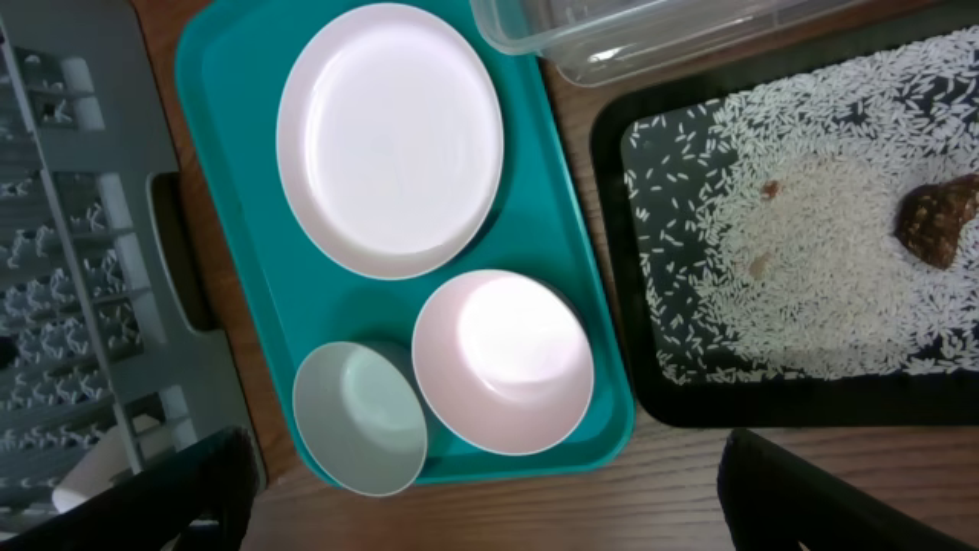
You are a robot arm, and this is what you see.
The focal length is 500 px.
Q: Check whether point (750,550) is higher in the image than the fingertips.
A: Nope.
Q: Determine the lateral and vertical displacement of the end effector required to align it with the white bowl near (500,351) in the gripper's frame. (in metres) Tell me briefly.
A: It's 0.010 m right and 0.124 m down.
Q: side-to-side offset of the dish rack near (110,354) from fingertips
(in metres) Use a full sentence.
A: The TCP must translate sideways to align with the dish rack near (110,354), by 0.300 m left.
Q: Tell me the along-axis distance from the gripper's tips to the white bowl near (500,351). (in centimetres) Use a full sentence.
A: Along the tool axis, the white bowl near (500,351) sits beyond the tool tip by 22.4 cm.
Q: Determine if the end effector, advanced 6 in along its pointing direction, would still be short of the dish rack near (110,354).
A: Yep.
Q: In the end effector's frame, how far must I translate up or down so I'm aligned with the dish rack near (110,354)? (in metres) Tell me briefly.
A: Move the gripper 0.150 m down.
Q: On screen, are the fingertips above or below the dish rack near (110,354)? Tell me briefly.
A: The fingertips appear below the dish rack near (110,354) in the 2D image.
